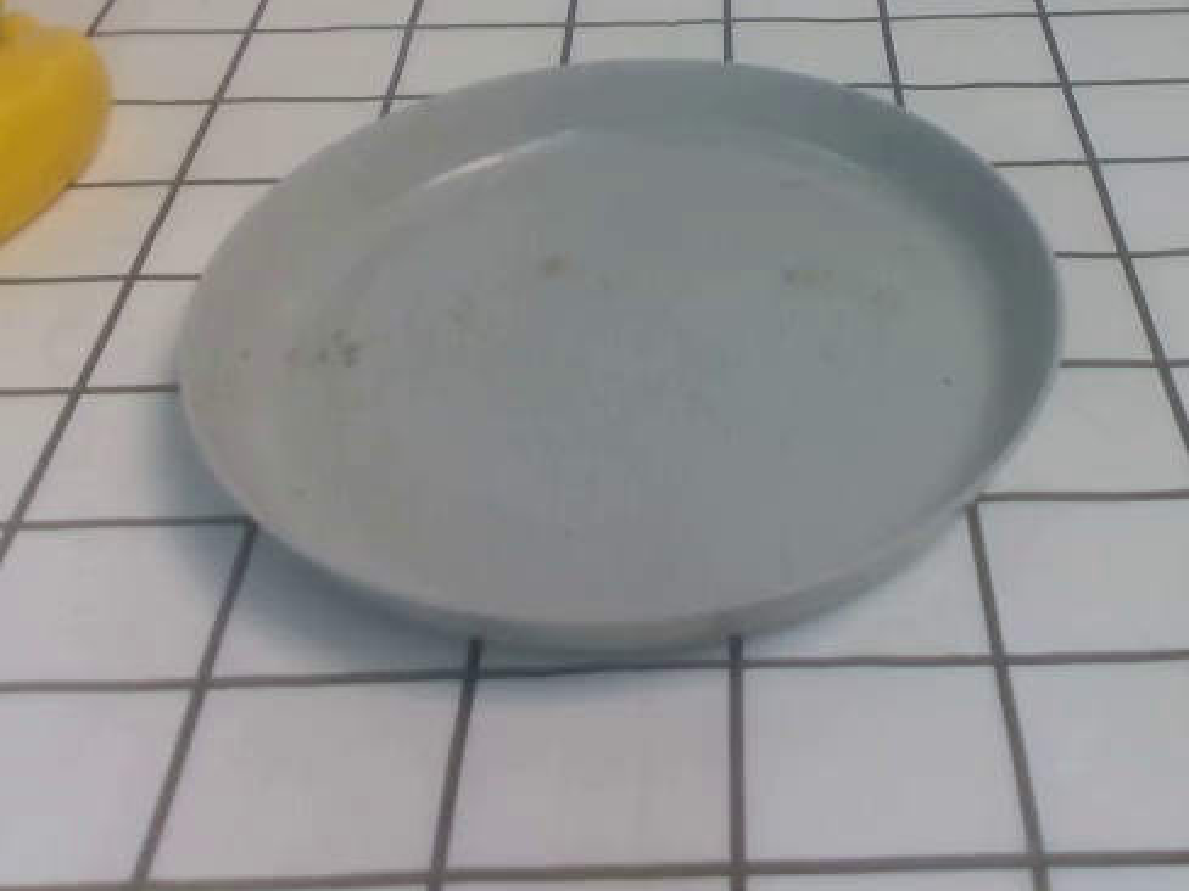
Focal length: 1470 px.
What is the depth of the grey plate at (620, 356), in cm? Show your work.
True size ≈ 18.6 cm
Opposite edges: (181, 357), (1056, 357)
Apparent size = 1056 - 181 = 875 px
Distance = focal length · true size / apparent size = 1470 · 18.6 / 875 = 31.2 cm
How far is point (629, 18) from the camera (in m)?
0.460
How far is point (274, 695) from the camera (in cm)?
27.4
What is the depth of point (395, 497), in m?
0.307
